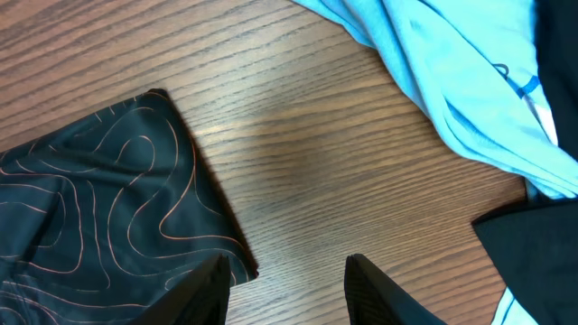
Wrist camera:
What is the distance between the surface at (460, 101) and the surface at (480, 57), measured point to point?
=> 1.3in.
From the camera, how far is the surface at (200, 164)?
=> 8.8in.
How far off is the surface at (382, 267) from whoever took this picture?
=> 10.3in.
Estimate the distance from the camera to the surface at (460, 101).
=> 8.3in.
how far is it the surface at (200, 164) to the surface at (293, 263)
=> 4.6in.
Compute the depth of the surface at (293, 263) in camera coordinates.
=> 10.1in.
